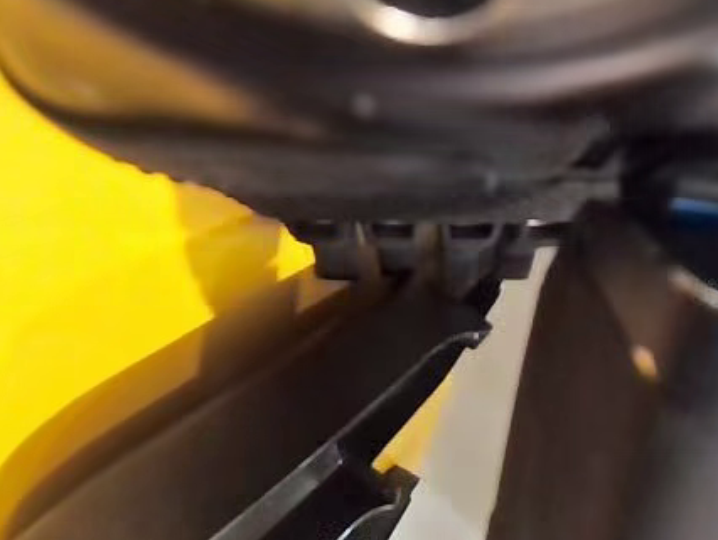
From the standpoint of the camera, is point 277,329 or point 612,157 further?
point 277,329

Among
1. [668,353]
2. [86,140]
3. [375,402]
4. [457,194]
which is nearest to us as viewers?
[668,353]

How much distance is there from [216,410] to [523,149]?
0.08 metres

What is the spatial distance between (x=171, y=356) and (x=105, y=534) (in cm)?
4.0

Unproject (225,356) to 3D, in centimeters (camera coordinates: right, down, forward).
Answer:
(-3.2, 2.1, 12.6)

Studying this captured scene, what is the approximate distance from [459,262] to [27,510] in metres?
0.10

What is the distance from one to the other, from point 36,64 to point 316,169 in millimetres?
37

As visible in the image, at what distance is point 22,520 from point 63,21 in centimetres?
9.7

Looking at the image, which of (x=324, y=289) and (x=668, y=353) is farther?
(x=324, y=289)

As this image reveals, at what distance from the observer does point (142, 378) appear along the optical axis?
0.393 feet

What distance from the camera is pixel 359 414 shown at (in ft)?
0.36

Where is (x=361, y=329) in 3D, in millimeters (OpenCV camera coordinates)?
(1, 15, 124)

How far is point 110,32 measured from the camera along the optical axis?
0.192 ft

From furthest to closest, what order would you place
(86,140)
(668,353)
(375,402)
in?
(375,402), (86,140), (668,353)

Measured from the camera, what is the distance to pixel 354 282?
0.438 ft

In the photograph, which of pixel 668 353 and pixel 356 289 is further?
pixel 356 289

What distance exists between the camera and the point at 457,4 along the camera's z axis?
50mm

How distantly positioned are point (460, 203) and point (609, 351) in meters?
0.03

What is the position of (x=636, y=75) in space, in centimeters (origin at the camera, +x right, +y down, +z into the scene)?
(2.8, -2.0, 4.9)

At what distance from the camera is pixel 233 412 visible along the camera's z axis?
0.356 ft

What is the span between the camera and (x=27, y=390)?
0.368 feet

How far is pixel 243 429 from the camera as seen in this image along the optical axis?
10.7cm

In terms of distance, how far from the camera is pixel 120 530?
9.6 cm
